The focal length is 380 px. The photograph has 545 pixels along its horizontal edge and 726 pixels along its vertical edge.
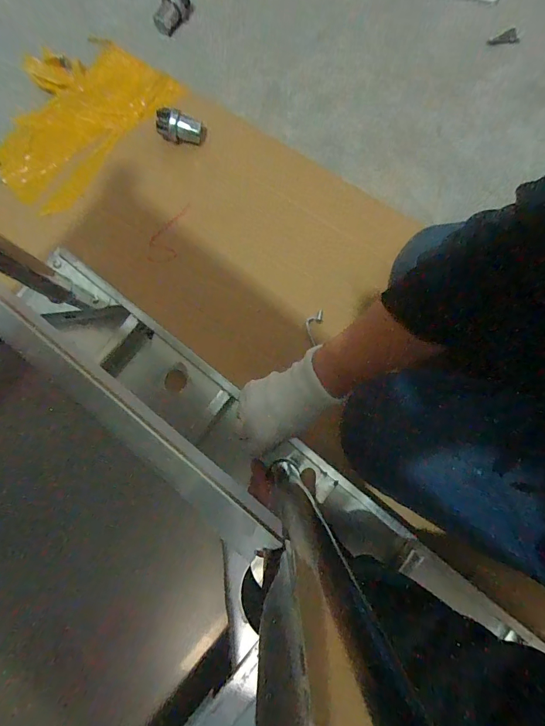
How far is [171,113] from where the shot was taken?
0.57 meters

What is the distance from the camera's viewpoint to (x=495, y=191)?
1.912 feet

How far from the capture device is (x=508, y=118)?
0.62m

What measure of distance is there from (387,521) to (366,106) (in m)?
0.63

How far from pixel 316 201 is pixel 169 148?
0.822ft

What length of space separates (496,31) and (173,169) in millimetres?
575

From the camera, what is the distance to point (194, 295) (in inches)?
22.02

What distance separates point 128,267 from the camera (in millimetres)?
566

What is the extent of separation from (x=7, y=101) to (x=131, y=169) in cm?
27.1

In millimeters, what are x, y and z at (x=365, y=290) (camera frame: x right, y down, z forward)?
(133, -105, 553)

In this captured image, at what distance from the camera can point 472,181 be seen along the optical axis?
59.4cm

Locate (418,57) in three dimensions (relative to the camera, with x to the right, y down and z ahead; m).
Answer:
(0.236, -0.498, 0.644)

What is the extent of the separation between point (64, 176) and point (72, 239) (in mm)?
113

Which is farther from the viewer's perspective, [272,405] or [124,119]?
[124,119]

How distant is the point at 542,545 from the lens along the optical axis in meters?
0.32

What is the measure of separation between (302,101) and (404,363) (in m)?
0.51

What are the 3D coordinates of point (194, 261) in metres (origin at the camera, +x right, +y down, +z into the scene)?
(-0.117, -0.152, 0.565)

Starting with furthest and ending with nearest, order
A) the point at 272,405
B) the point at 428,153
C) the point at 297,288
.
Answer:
the point at 428,153 → the point at 297,288 → the point at 272,405

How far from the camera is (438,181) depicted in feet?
1.96

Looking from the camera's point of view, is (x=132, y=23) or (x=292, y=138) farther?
(x=132, y=23)

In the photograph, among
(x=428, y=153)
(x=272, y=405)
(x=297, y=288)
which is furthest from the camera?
(x=428, y=153)

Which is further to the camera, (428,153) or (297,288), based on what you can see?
(428,153)

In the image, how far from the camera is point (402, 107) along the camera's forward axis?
627 mm
